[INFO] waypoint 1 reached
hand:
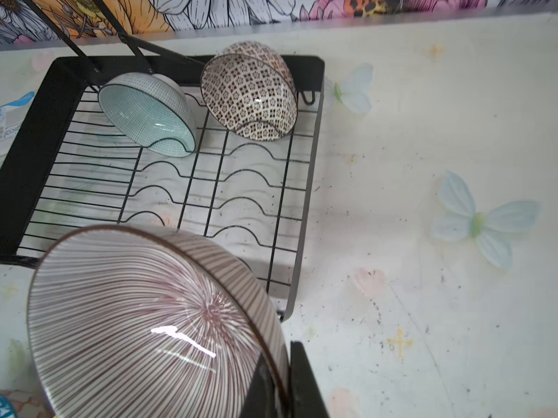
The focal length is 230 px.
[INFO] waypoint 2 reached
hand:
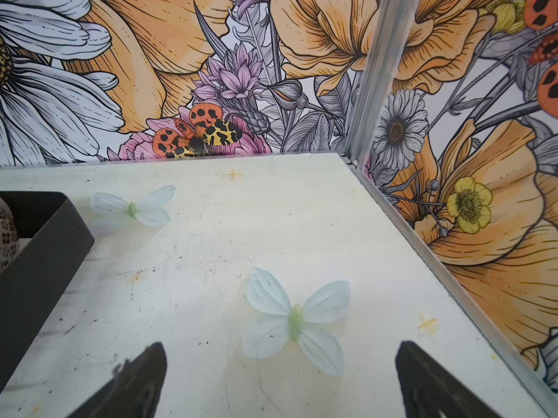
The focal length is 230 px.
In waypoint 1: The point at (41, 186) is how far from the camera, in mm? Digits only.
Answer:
353
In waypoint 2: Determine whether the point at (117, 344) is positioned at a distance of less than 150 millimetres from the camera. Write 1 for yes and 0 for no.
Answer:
0
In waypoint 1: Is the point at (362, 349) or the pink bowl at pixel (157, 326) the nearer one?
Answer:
pink bowl at pixel (157, 326)
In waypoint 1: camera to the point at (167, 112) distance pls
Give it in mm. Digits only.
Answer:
320
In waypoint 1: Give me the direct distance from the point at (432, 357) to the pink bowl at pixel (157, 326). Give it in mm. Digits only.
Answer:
265
